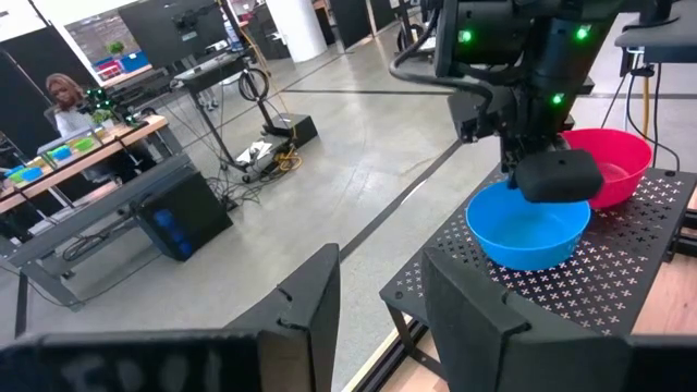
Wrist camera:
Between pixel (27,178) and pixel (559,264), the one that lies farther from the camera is pixel (27,178).
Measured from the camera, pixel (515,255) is 0.3 m away.
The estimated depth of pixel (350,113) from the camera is 3.7 m.
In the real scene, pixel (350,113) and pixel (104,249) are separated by 2.5 m, point to point.
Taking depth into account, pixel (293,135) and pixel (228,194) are 0.8 m apart.
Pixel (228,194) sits 2.9 m from the camera.
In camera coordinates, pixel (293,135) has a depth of 3.3 m.
